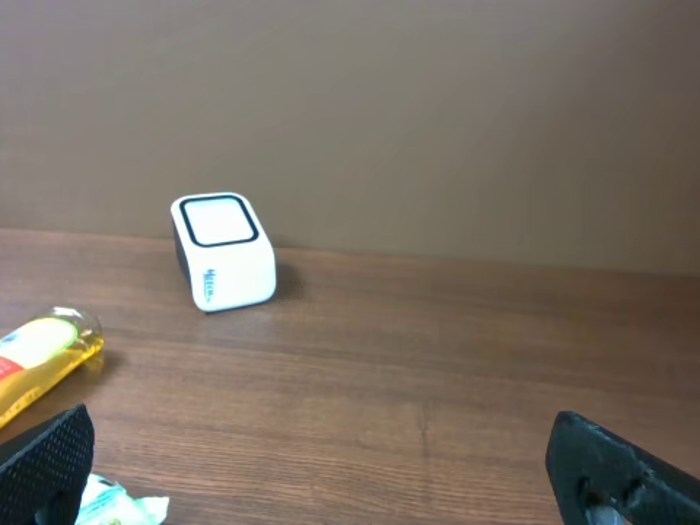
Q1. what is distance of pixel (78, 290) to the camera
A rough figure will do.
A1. 49 centimetres

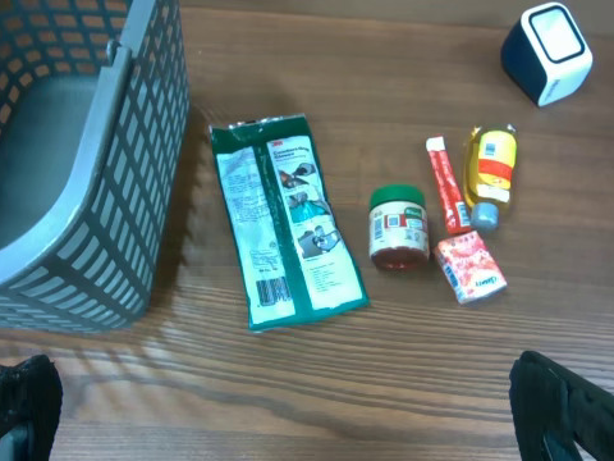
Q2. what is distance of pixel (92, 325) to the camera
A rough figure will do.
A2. 38 centimetres

